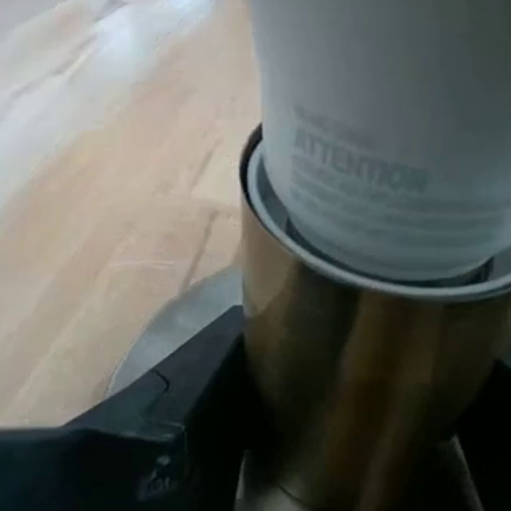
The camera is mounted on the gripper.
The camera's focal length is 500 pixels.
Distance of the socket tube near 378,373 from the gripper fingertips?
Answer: 46 millimetres.
